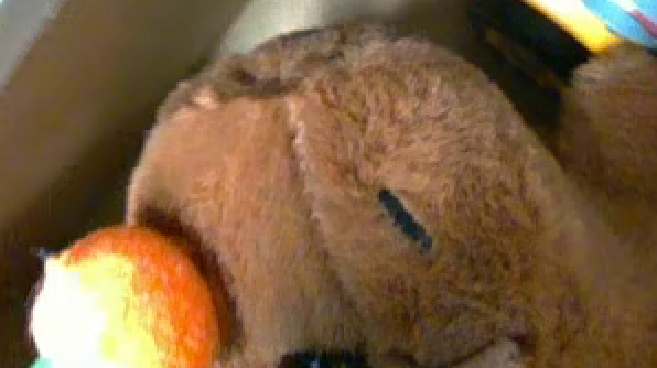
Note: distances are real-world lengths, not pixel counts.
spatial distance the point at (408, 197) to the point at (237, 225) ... 2.3 centimetres.
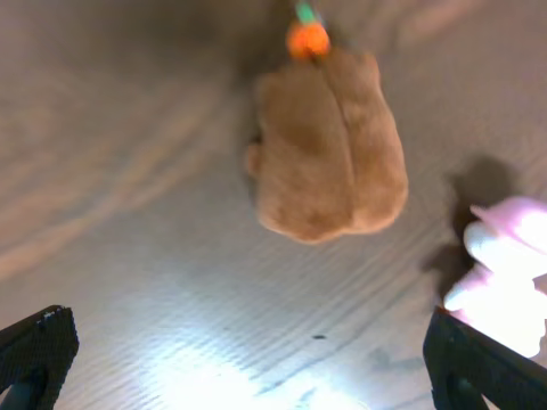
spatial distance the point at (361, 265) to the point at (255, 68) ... 15.7 centimetres.
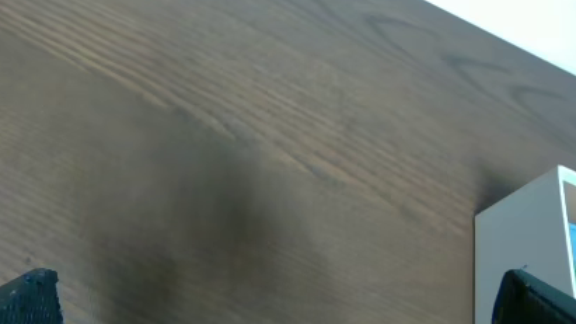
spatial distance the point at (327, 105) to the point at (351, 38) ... 11.2 centimetres.
